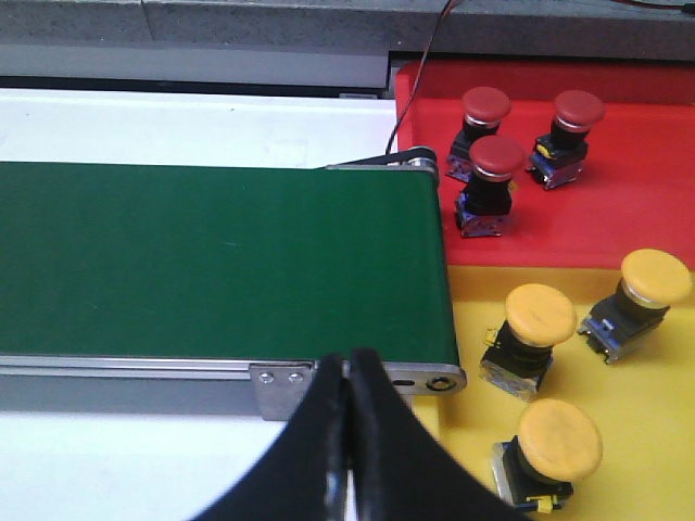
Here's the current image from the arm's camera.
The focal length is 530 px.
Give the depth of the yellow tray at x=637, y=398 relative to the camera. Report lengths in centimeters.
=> approx. 34.0 cm
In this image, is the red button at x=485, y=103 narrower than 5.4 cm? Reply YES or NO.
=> YES
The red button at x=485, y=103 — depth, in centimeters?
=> approx. 41.2 cm
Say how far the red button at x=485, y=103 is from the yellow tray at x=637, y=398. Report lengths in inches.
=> approx. 9.1 in
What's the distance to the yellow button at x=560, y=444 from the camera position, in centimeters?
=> approx. 24.5 cm
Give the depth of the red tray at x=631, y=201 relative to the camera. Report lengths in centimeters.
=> approx. 45.3 cm
